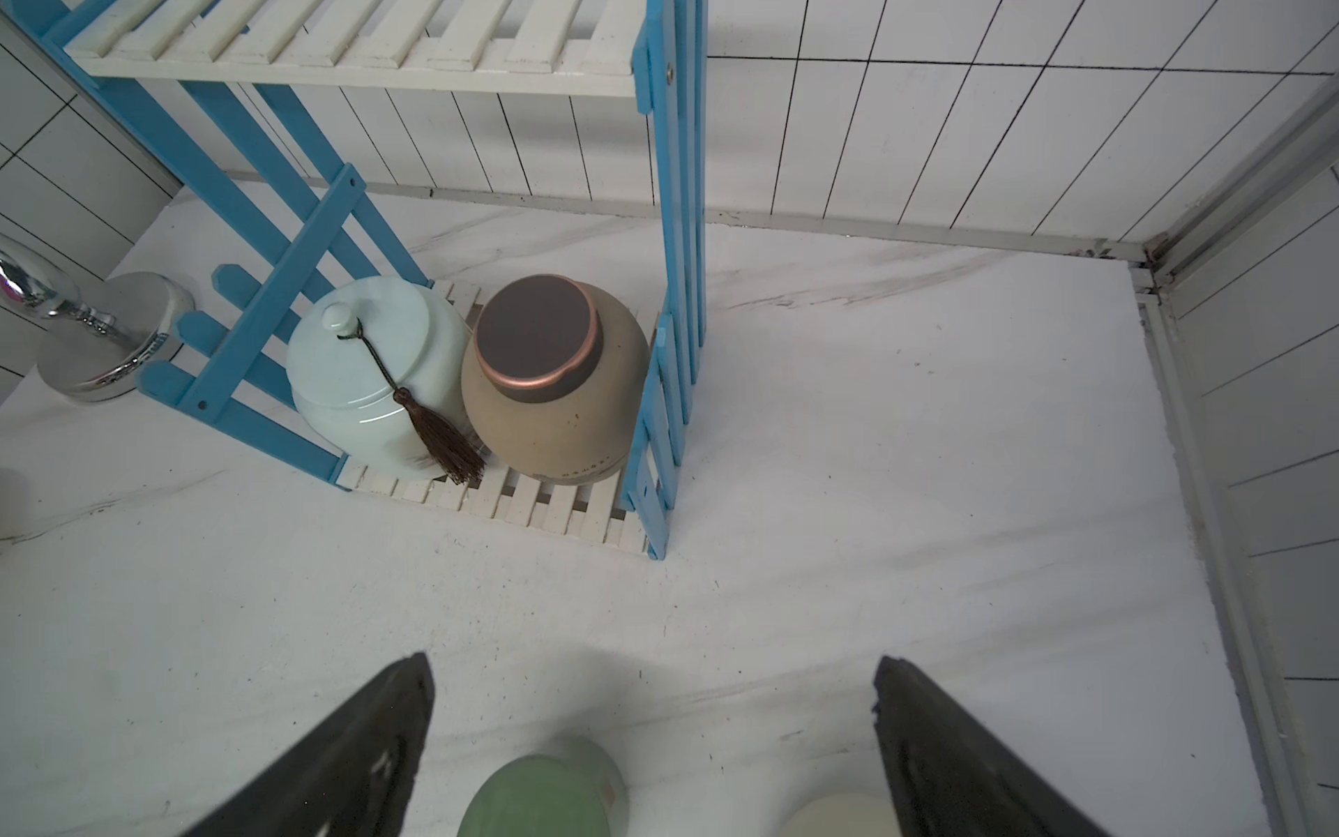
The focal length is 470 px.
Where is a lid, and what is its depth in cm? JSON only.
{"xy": [337, 379], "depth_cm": 29.9}
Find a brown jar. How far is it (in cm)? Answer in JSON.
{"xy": [555, 356], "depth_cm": 25.6}
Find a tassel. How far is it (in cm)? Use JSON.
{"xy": [448, 446], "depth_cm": 32.7}
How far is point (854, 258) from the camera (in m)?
0.470
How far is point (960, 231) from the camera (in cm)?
49.0
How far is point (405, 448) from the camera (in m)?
0.327
